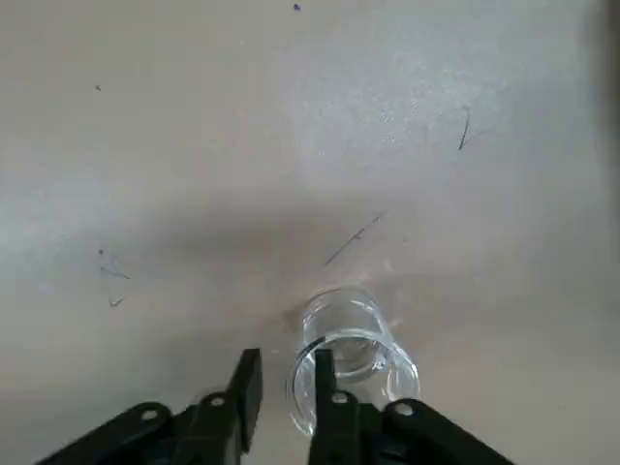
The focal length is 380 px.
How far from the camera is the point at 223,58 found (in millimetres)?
176

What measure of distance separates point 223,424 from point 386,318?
0.379 ft

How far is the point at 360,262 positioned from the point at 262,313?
5.8 centimetres

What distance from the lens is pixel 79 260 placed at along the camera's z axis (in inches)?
7.65

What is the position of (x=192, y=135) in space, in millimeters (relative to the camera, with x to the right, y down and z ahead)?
(-58, -48, 183)

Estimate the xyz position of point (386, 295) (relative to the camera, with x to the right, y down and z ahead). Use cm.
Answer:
(3.8, 3.2, 19.3)

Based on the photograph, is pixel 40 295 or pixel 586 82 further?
pixel 40 295

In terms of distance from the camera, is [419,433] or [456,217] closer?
[419,433]

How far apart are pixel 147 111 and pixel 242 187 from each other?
58mm

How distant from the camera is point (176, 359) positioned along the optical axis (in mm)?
202

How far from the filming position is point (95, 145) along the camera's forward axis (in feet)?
0.60

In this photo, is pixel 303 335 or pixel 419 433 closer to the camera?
pixel 419 433

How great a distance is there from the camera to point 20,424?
0.21 metres

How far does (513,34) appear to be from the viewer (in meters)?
0.17

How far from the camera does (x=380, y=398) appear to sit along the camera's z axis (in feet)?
0.69

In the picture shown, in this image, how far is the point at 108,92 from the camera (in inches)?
7.09

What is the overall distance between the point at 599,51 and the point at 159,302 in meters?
0.24
